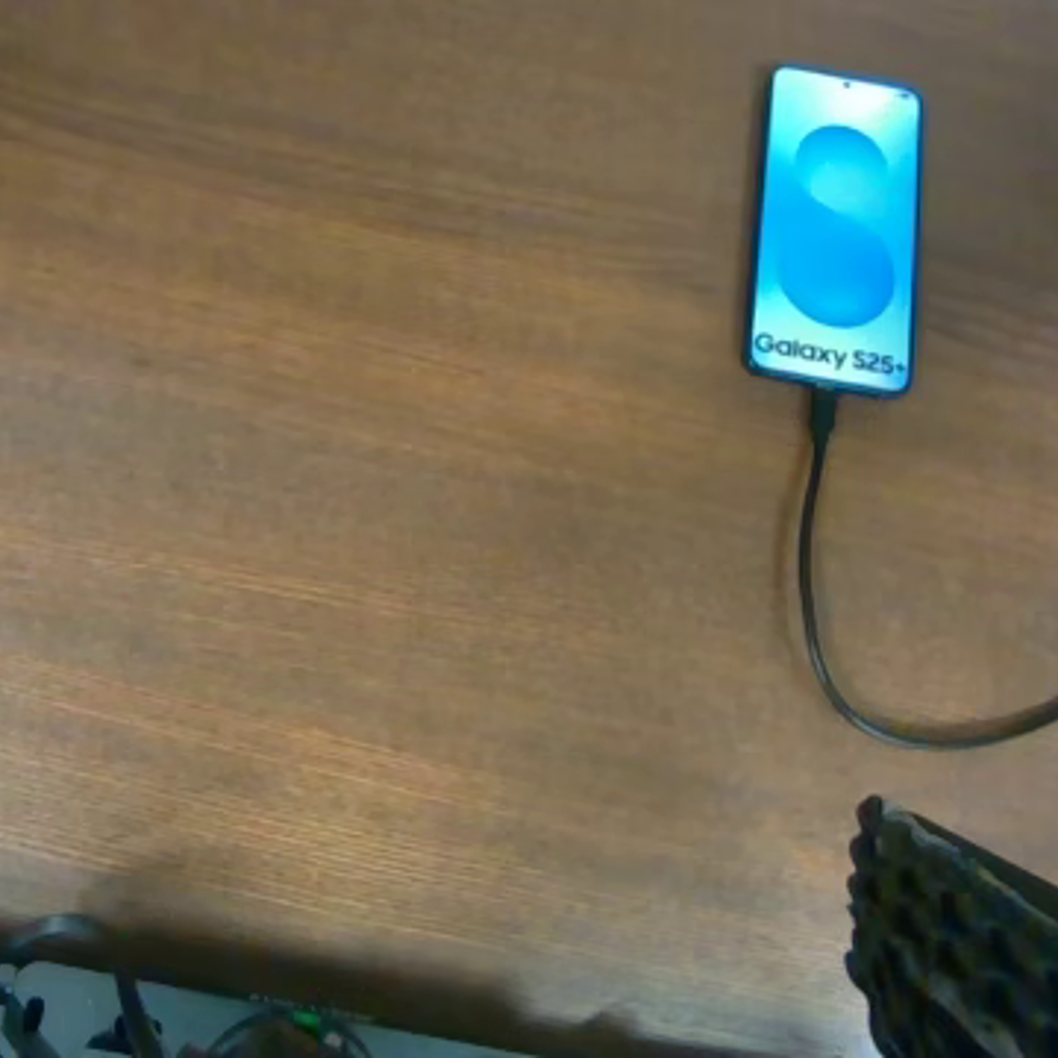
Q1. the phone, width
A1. roughly 7.2 cm

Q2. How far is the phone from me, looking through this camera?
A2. roughly 43.2 cm

